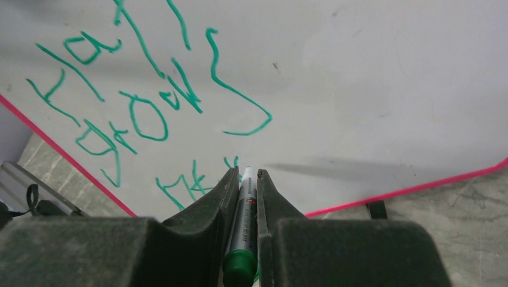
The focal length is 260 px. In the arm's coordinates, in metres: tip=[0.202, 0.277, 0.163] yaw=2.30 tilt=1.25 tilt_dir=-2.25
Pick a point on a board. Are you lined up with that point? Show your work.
Board: pixel (341, 94)
Where the gripper would land, going straight down: (300, 197)
Gap right in the image ≈ 0.053 m
Gap up in the image ≈ 0.057 m
Image right, in the arm's axes = (cos(yaw), sin(yaw)) = (cos(2.30), sin(2.30)) = (-0.666, 0.746)
Image up, in the arm's axes = (-sin(yaw), cos(yaw)) = (-0.746, -0.666)
Move = gap right × image right + gap up × image up = 0.053 × (-0.666, 0.746) + 0.057 × (-0.746, -0.666) = (-0.078, 0.002) m
New position = tip + move = (0.202, 0.277) + (-0.078, 0.002) = (0.124, 0.279) m
Distance to move = √((-0.078)² + 0.002²) = 0.078 m
Lined up (within 0.02 m)? 0.078 ≥ 0.02, so no
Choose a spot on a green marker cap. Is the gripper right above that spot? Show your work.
Green marker cap: pixel (238, 263)
Where the gripper would land, going straight down: (300, 197)
Gap right in the image ≈ 0.027 m, ignoring height (the point only appears left of the landing spot because of the viewpoint)
Gap up in the image ≈ -0.040 m
Image right, in the arm's axes = (cos(yaw), sin(yaw)) = (cos(2.30), sin(2.30)) = (-0.666, 0.746)
Image up, in the arm's axes = (-sin(yaw), cos(yaw)) = (-0.746, -0.666)
Move = gap right × image right + gap up × image up = 0.027 × (-0.666, 0.746) + (-0.040) × (-0.746, -0.666) = (0.012, 0.047) m
New position = tip + move = (0.202, 0.277) + (0.012, 0.047) = (0.214, 0.324) m
Distance to move = √(0.012² + 0.047²) = 0.049 m
Lined up (within 0.02 m)? 0.049 ≥ 0.02, so no
